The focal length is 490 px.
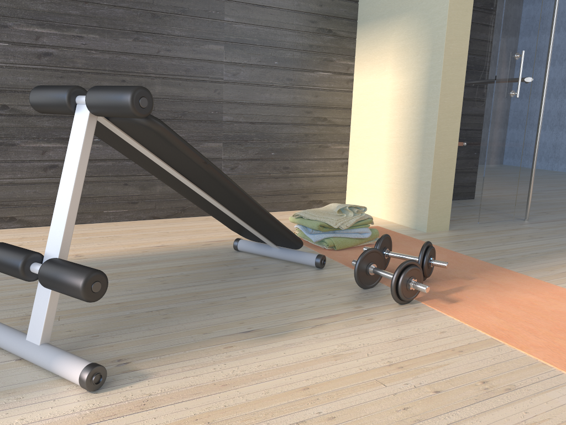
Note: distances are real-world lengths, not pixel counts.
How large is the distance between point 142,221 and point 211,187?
59.7 inches

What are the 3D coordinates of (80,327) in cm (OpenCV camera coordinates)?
(-65, 37, 156)

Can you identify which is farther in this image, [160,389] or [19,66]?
[19,66]

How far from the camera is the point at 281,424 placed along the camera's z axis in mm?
1115

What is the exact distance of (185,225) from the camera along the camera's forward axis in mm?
3030

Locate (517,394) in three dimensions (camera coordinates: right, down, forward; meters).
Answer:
(0.61, 0.47, 1.28)

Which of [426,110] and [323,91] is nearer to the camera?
[426,110]

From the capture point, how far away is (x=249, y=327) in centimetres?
162

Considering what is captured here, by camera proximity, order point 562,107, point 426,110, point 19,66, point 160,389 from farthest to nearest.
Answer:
1. point 562,107
2. point 426,110
3. point 19,66
4. point 160,389

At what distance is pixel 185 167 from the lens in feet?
5.27

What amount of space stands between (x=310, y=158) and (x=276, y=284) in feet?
5.72

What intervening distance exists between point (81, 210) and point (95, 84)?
743 millimetres

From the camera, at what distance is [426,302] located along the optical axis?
189 centimetres

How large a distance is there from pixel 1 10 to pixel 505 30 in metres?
2.95

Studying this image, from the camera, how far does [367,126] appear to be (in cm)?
356

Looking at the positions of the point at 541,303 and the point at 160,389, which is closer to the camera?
the point at 160,389

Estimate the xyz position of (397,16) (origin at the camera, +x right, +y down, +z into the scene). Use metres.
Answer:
(0.75, -1.29, 3.22)

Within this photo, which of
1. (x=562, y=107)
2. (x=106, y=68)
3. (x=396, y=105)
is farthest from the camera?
(x=562, y=107)

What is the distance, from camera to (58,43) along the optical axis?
2.71 m

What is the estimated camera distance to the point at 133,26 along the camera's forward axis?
2.88 m

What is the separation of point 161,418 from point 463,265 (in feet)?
5.75

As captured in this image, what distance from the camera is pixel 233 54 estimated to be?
10.5 feet

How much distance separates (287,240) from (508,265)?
1151mm
